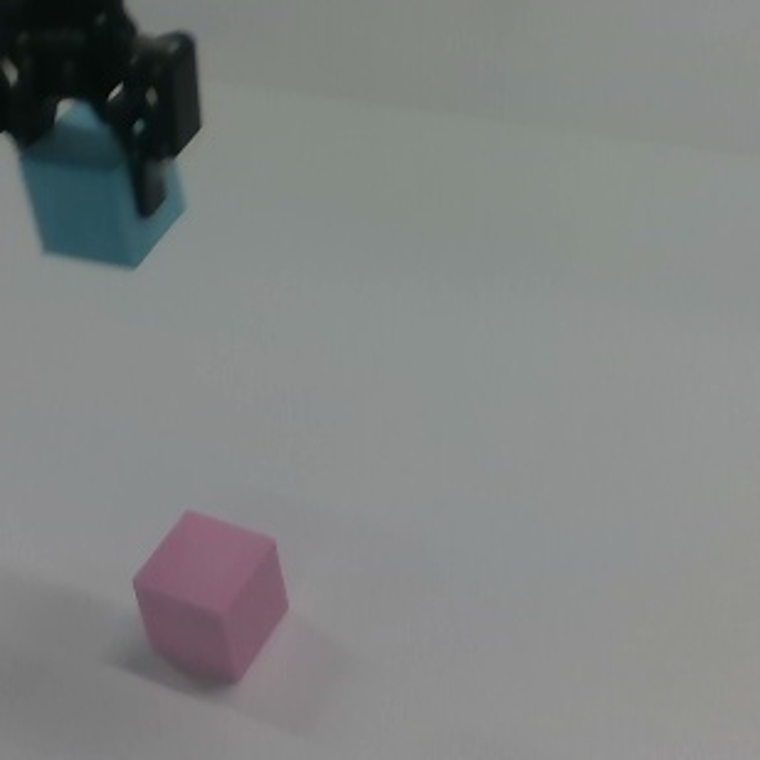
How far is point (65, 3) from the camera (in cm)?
70.8
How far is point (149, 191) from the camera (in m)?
0.779
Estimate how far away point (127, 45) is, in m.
0.735
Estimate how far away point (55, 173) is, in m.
0.815
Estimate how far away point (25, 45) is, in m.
0.754
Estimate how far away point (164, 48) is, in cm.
72.8
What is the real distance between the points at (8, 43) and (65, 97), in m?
0.039
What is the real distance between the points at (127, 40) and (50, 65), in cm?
4.6
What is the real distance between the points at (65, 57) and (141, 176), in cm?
7.6
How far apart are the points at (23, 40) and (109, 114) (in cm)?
5.8
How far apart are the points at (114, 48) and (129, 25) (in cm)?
1.6
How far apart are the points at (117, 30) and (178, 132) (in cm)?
5.9
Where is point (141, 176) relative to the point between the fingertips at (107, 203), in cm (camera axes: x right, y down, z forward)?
2.2, -1.5, -3.8
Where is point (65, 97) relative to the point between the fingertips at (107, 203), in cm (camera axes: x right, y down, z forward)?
-1.6, -5.5, -4.7
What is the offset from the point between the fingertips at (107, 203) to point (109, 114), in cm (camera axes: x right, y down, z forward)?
0.8, -4.6, -6.2
